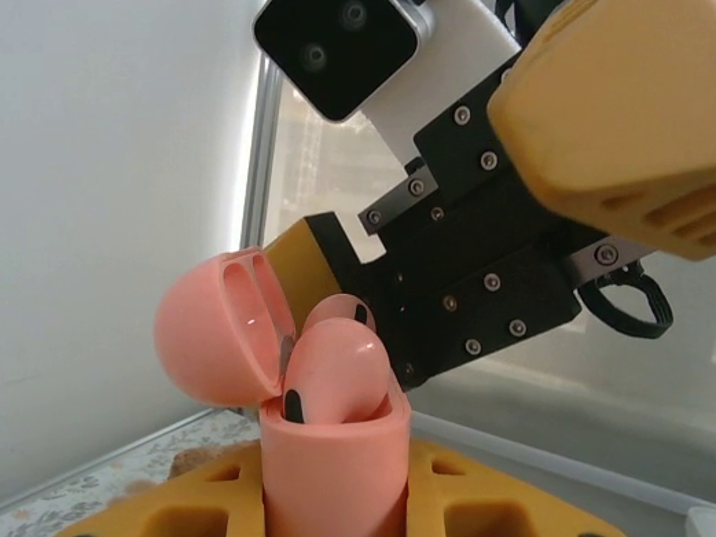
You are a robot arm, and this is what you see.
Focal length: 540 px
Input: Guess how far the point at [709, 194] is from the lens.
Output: Approx. 0.079m.
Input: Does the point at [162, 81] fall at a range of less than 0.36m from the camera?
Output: No.
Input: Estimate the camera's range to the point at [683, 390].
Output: Approx. 0.759m.
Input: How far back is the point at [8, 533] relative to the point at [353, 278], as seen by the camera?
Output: Approx. 0.384m.
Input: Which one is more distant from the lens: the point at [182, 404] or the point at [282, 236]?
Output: The point at [182, 404].
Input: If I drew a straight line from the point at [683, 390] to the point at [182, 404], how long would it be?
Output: Approx. 0.773m.
